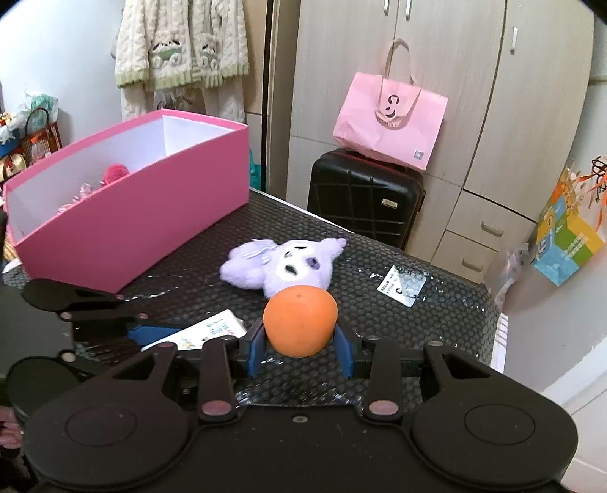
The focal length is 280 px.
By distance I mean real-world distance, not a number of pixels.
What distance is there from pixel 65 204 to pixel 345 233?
1.323 ft

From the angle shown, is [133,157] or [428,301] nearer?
[428,301]

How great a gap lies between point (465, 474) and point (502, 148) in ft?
3.38

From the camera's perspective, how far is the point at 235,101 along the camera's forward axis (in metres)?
1.13

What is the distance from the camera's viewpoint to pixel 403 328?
9.67 inches

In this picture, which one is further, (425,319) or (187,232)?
(187,232)

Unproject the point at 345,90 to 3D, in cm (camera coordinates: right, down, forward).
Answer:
(16.3, -60.9, 85.8)

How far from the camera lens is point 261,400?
19.4 cm

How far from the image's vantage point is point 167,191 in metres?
0.26

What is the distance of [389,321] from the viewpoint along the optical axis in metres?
0.25

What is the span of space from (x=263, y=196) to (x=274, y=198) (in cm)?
1.7

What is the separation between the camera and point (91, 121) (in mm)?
1072

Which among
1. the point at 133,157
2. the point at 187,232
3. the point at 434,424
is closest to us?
the point at 434,424

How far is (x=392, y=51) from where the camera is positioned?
69.5 cm

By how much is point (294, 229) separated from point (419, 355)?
0.28 m

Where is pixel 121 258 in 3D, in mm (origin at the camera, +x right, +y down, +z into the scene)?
(-173, -5, 238)

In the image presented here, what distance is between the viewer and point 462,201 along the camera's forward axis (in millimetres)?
901

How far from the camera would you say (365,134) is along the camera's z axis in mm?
797

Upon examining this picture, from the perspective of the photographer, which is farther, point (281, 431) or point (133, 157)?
point (133, 157)

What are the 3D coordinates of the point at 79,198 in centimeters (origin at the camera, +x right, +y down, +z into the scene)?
(-30.7, -9.1, 30.0)

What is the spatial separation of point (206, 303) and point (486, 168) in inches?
38.29

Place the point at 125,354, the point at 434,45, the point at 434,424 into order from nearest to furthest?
1. the point at 434,424
2. the point at 125,354
3. the point at 434,45

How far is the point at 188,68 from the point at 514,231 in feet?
4.50
